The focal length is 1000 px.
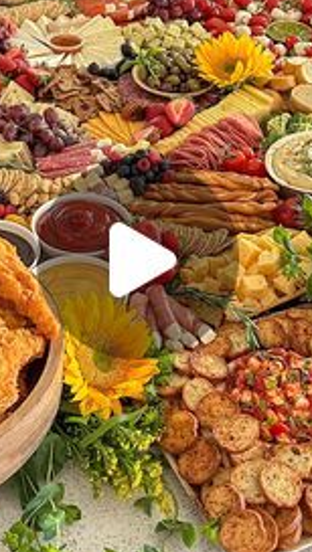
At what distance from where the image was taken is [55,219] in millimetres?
1551

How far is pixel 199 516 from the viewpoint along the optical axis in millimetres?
1190

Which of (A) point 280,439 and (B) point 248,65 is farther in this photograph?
(B) point 248,65

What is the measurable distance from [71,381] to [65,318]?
15 centimetres

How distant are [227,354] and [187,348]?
55 mm

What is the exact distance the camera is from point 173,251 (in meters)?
1.53

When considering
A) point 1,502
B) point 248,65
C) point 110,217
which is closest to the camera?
point 1,502

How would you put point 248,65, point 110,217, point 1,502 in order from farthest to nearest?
1. point 248,65
2. point 110,217
3. point 1,502

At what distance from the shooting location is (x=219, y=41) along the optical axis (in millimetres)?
2049

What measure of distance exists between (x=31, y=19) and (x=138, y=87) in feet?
1.28

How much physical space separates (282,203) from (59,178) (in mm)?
384

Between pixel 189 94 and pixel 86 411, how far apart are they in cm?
98

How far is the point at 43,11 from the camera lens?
2.29m

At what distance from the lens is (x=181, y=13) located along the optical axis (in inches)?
88.7

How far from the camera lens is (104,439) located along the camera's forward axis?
4.04 ft

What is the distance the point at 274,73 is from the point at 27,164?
599 mm

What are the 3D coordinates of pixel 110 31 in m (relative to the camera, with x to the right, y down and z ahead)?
(-0.10, -0.55, 2.22)

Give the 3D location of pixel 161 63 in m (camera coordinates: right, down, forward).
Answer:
(0.01, -0.44, 2.05)

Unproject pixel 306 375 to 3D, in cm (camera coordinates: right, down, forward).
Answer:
(19, 13, 128)

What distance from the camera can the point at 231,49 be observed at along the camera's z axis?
2031 mm

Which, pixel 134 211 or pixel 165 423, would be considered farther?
pixel 134 211

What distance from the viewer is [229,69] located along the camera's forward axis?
2.04m

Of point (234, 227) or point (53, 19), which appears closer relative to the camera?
point (234, 227)
